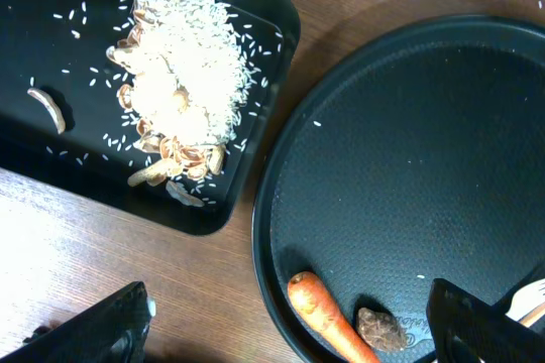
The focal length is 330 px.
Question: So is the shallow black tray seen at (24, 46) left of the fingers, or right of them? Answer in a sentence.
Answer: The lateral correction needed for the shallow black tray seen at (24, 46) is to the left.

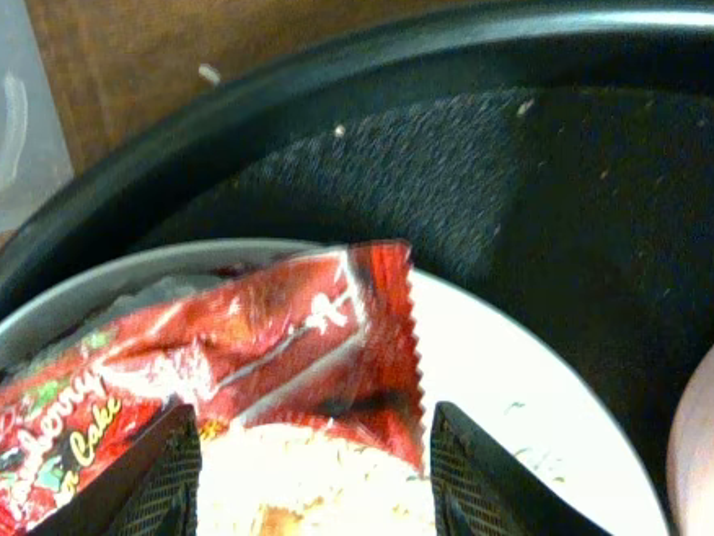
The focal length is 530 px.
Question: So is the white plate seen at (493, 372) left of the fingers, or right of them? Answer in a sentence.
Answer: The lateral correction needed for the white plate seen at (493, 372) is to the right.

